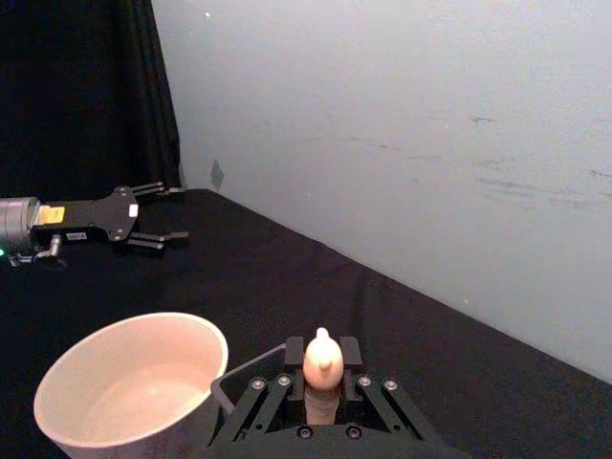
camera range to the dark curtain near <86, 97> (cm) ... 87.9
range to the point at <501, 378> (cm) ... 34.3
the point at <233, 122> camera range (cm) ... 74.8
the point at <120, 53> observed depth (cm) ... 90.2
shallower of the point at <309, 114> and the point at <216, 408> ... point at <216, 408>
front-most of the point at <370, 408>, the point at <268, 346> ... point at <370, 408>
